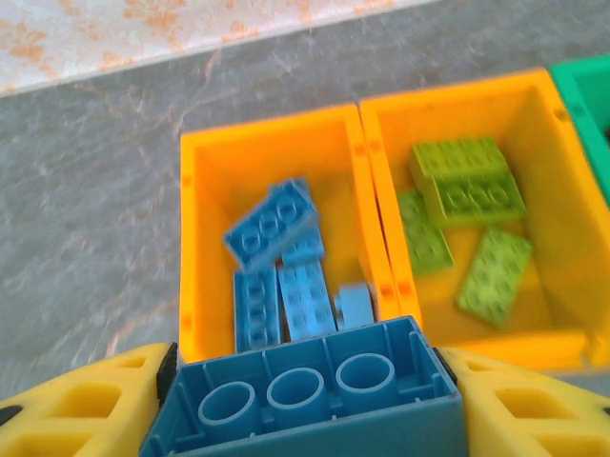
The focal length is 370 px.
1. A hand sweeping in sideways from the left side of the frame would come level with which one first, the lime green lego at (490, 289) or the blue brick at (308, 309)?
The blue brick.
2. If this image had been mistakenly mirrored left-to-right, on which side of the blue lego at (369, 390) would the lime green lego at (490, 289) appear, left or right?
Left.
3. Cutting a taut straight cable from the camera to each object, which object, the blue lego at (369, 390) or the blue brick at (308, 309), gets the longer cable?
The blue brick.
